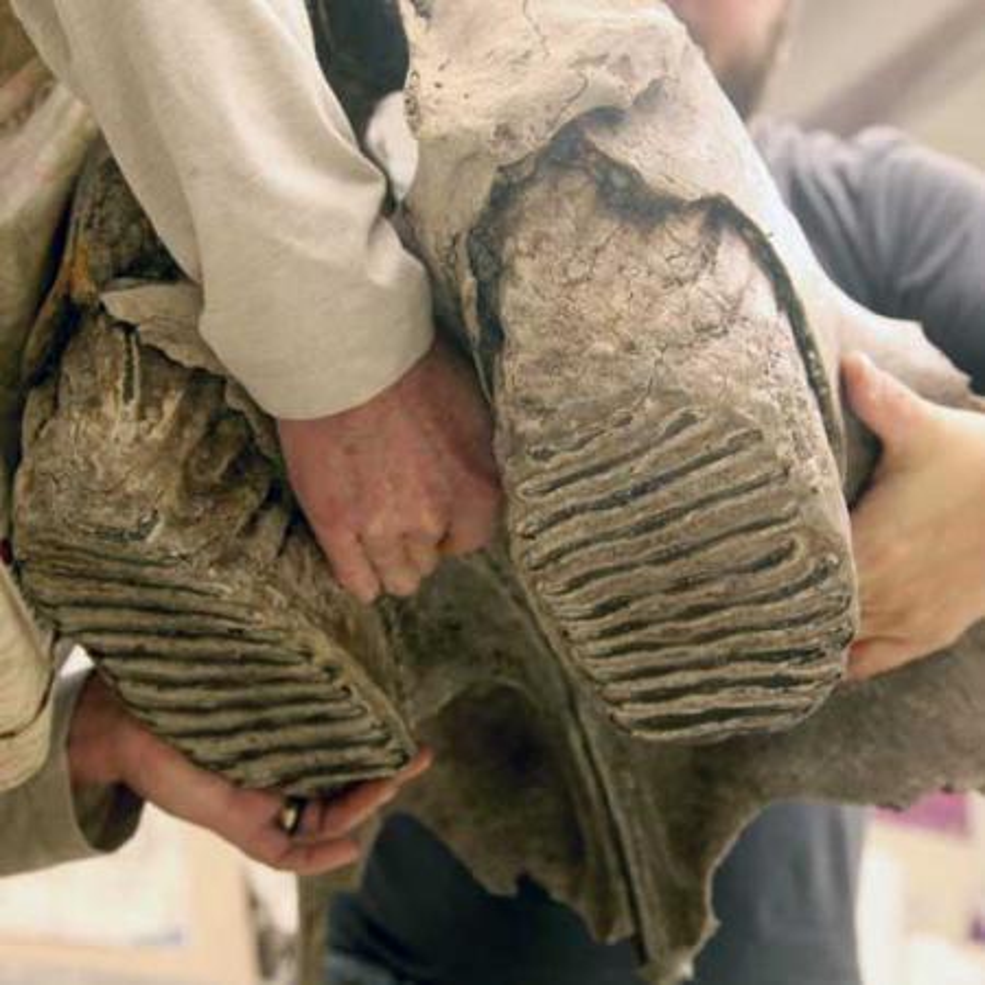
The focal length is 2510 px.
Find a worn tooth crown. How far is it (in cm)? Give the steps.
Position in the image: (195, 574)
Edge pixels: (60, 368), (344, 784)
Apparent size = sqrt((344 - 60)^2 + (784 - 368)^2) = 504 px
True size ≈ 19.0 cm
Depth = focal length * true size / apparent size = 2510 * 19.0 / 504 = 94.6 cm
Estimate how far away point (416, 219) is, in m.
0.921
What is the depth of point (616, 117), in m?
0.874
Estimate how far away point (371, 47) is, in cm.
102.8
